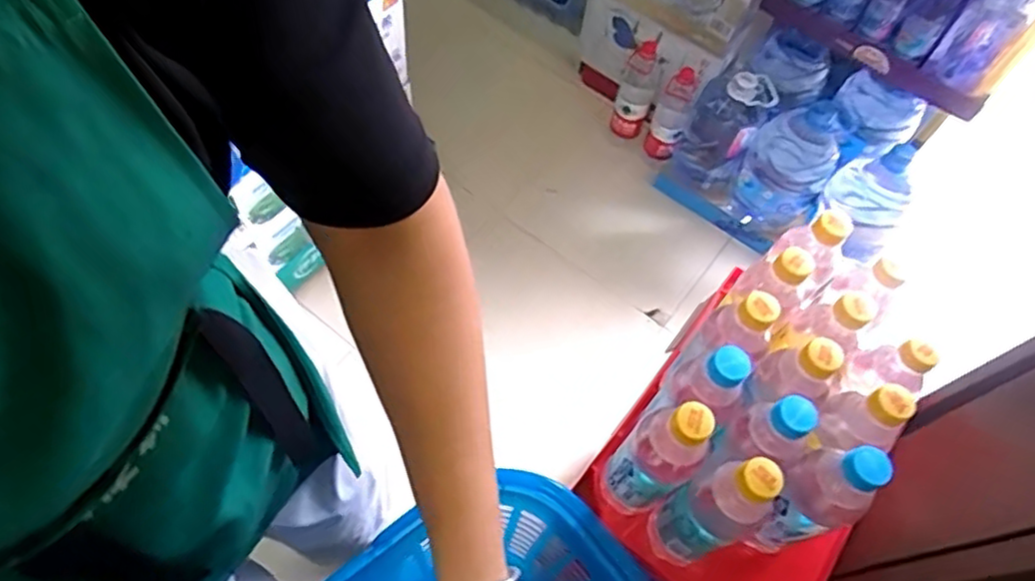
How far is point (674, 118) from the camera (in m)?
1.648
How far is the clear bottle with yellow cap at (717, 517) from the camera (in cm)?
56.7
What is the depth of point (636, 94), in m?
1.674
